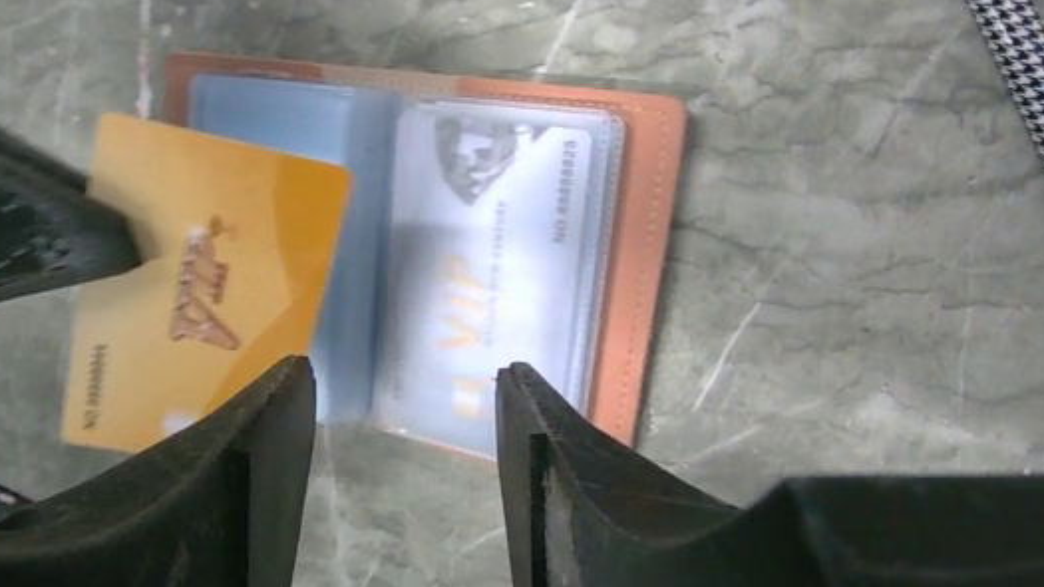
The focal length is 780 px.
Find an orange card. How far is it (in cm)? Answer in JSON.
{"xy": [235, 221], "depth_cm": 17.1}
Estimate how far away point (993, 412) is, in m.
0.168
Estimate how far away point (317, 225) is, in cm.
17.4
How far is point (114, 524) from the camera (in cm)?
7.5
